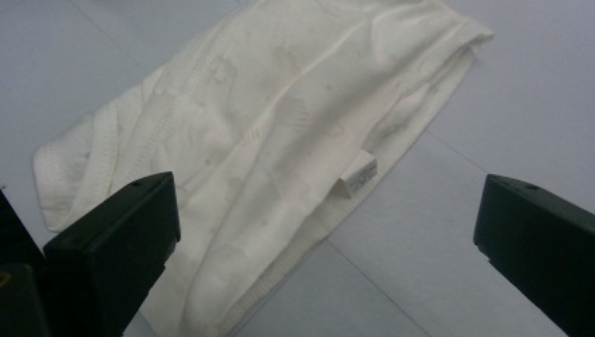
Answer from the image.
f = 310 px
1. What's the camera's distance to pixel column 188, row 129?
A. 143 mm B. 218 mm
A
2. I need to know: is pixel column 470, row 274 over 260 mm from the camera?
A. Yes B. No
B
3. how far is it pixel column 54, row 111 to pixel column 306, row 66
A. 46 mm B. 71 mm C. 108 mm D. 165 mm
D
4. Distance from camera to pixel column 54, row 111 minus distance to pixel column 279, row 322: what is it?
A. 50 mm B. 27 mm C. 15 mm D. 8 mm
A
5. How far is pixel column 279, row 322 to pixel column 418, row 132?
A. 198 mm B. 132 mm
B
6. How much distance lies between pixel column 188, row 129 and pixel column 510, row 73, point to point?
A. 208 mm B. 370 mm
A
